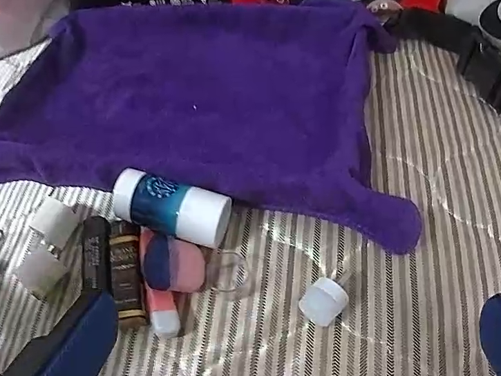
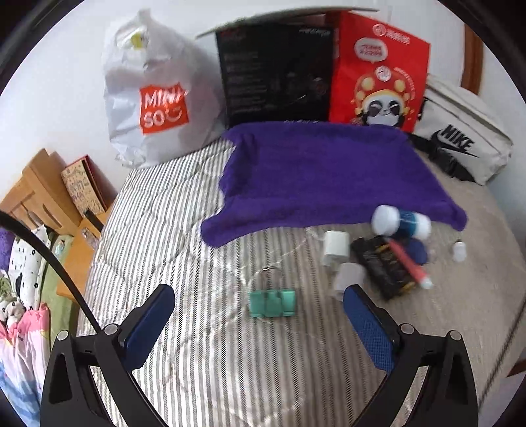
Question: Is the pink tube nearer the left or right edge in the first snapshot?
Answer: left

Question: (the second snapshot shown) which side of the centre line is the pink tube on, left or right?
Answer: right

